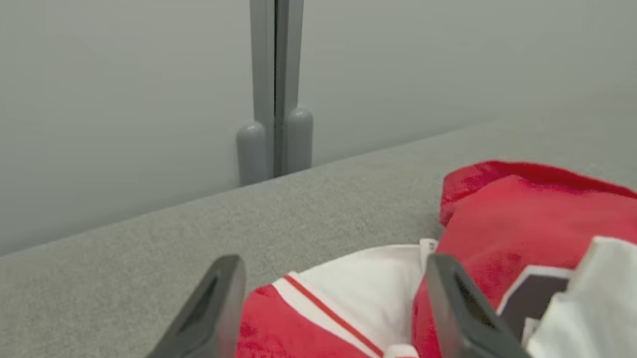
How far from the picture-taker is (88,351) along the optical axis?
22.9 centimetres

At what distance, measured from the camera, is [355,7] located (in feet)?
1.816

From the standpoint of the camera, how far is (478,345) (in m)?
0.074

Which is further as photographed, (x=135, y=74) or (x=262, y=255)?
(x=135, y=74)

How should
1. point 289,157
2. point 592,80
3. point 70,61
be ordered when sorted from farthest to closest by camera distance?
point 592,80, point 289,157, point 70,61

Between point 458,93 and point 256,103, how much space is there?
344 millimetres

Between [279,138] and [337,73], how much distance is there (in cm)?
11.6

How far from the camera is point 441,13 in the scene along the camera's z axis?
0.615m

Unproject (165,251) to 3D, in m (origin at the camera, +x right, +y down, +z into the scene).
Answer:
(-0.095, 0.046, 0.288)

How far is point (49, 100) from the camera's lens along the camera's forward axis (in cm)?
44.2

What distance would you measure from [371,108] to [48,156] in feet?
1.335

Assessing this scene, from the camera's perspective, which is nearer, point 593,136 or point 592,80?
point 593,136

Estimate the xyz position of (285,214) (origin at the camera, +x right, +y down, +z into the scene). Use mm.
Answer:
(-23, 26, 323)

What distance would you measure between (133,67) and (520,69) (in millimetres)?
605

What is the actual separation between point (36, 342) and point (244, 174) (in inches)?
15.37

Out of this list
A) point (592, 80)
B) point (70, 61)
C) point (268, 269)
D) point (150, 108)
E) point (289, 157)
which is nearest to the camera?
point (268, 269)

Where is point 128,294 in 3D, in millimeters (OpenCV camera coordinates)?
(-106, 66, 260)

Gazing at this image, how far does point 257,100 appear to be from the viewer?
56.2cm

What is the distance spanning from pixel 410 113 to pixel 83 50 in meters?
0.452

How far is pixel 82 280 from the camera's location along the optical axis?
26.9 centimetres

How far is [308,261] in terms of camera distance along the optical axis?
285mm

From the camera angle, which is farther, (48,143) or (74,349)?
(48,143)

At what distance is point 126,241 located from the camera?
0.971 ft
